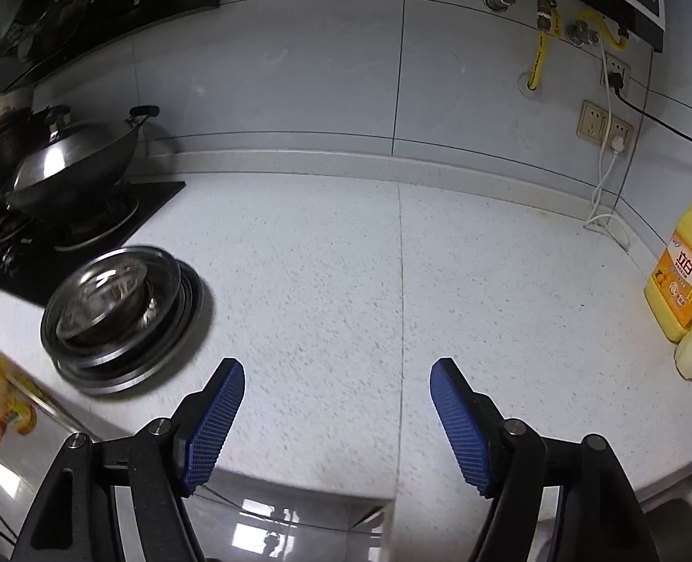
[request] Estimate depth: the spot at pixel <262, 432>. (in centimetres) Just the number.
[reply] 21.3
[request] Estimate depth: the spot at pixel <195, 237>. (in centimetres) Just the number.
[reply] 40.9
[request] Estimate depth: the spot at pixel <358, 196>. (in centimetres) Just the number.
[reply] 51.7
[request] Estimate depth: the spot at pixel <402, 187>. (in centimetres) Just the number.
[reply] 55.9
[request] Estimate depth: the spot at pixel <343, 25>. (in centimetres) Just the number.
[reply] 40.2
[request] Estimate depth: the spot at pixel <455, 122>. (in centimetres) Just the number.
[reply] 49.8
